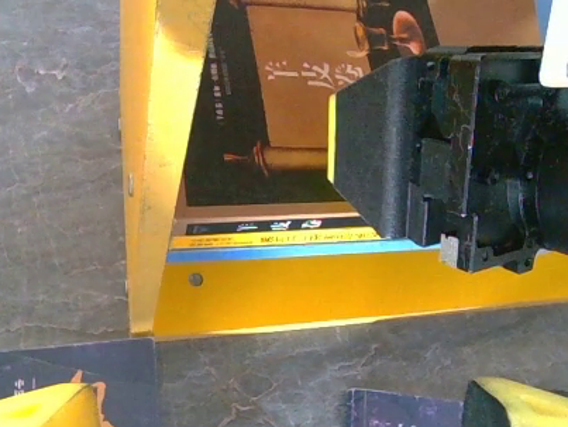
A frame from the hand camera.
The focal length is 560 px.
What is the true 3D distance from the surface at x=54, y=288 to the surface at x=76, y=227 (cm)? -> 4.4 cm.
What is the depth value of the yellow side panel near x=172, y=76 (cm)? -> 13.4 cm.
